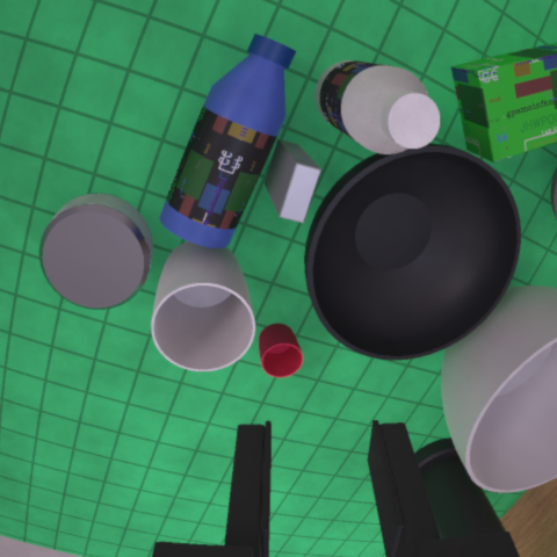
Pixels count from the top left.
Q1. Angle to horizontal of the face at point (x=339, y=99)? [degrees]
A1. 90

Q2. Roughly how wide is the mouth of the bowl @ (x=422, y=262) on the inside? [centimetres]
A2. 16.5

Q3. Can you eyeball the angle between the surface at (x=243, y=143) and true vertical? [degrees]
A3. 82

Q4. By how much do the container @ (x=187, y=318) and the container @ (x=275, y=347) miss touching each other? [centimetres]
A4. 4.0

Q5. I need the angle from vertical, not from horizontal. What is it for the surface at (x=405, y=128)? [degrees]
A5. 90

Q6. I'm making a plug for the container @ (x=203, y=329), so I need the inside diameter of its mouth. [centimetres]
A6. 6.6

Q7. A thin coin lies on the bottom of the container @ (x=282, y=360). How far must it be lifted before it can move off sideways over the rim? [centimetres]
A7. 3.2

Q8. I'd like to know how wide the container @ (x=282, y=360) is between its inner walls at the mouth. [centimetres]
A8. 3.2

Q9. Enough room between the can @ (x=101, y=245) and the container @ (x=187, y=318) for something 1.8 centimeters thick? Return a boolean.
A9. false

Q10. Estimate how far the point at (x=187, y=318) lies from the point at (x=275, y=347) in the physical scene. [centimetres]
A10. 9.0

